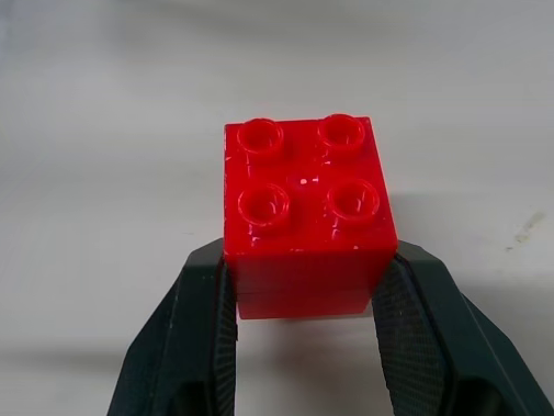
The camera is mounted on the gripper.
- the red cube at pixel (308, 212) grip opening: 30 millimeters.
- the red cube at pixel (308, 212) maximum length: 43 millimeters.
- camera-to-red cube at pixel (308, 212) distance: 79 millimeters.
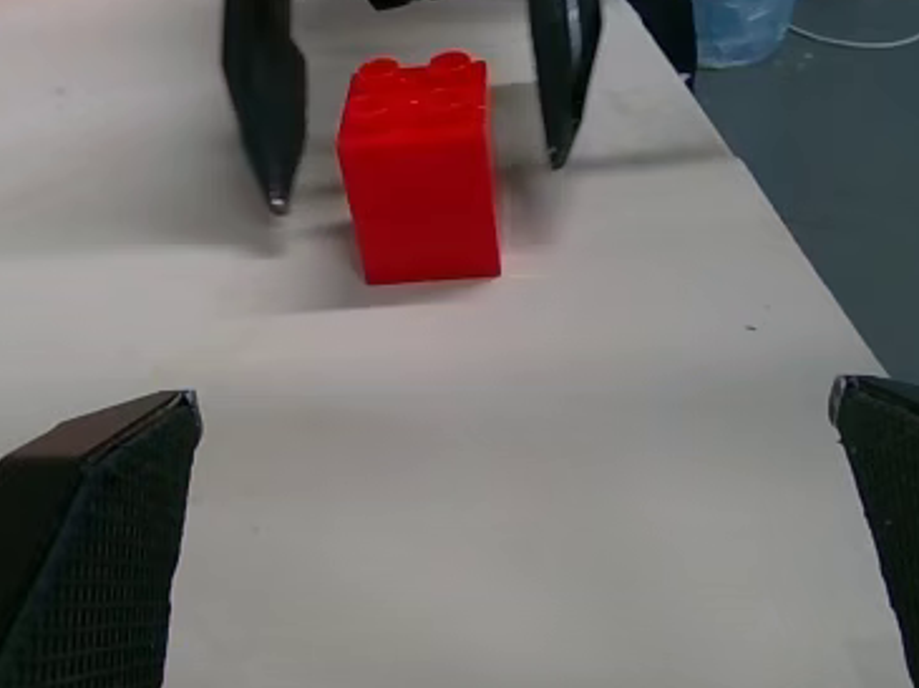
- camera-to-red cube at pixel (419, 180) distance: 214 millimeters.
